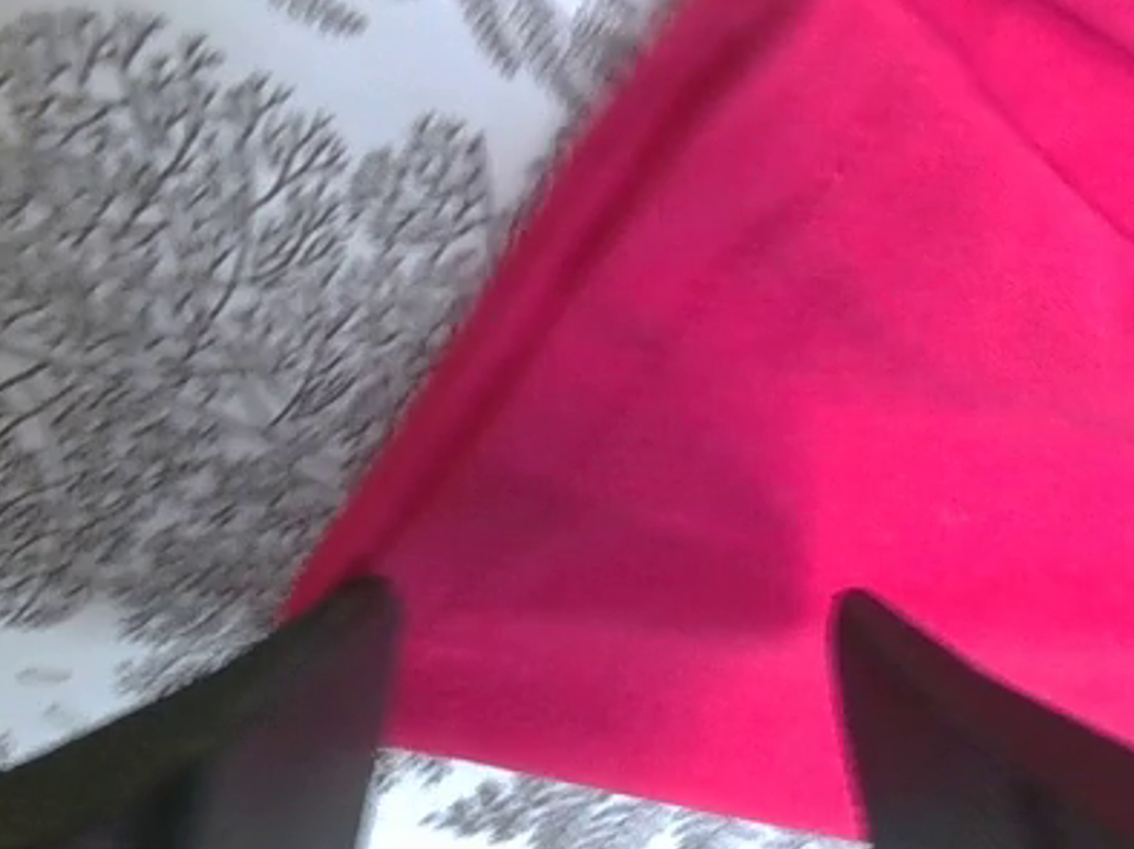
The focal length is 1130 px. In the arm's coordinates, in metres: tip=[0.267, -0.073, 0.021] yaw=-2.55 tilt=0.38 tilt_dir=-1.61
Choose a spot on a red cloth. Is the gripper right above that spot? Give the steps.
Red cloth: pixel (1049, 266)
Going straight down, the gripper lands at: (592, 575)
Gap right in the image ~ 0.058 m
Gap up in the image ~ 0.041 m
Image right, in the arm's axes = (cos(yaw), sin(yaw)) = (cos(-2.55), sin(-2.55)) = (-0.830, -0.558)
Image up, in the arm's axes = (-sin(yaw), cos(yaw)) = (0.558, -0.830)
Move = gap right * image right + gap up * image up = 0.058 * (-0.830, -0.558) + 0.041 * (0.558, -0.830) = (-0.025, -0.066) m
New position = tip + move = (0.267, -0.073) + (-0.025, -0.066) = (0.242, -0.139) m
Length of the move = sqrt((-0.025)**2 + (-0.066)**2) = 0.071 m
Lined up (within 0.02 m)? 0.071 >= 0.02, so no
